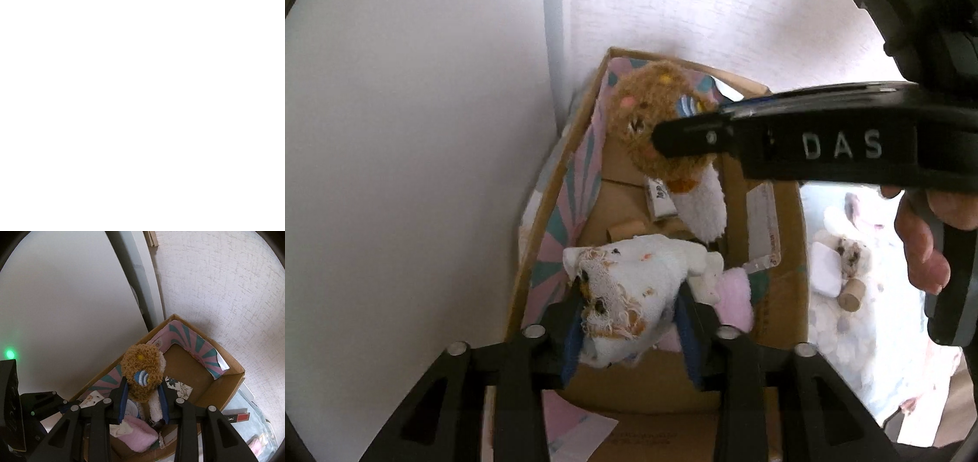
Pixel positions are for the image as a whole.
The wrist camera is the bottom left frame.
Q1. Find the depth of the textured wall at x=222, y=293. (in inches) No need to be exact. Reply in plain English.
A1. The camera sees the textured wall at x=222, y=293 at a depth of 4 in.

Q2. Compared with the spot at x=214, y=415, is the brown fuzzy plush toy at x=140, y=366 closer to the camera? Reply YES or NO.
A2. NO

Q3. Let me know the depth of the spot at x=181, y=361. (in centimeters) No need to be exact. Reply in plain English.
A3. Measured from the camera, the spot at x=181, y=361 is 24 cm away.

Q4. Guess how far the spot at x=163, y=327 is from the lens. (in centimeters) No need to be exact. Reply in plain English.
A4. The distance between the lens and the spot at x=163, y=327 is 19 cm.

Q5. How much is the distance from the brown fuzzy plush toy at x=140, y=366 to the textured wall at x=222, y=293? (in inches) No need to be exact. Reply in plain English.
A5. From the brown fuzzy plush toy at x=140, y=366 to the textured wall at x=222, y=293 it is 6 in.

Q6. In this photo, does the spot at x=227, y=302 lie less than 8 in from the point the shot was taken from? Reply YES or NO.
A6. YES

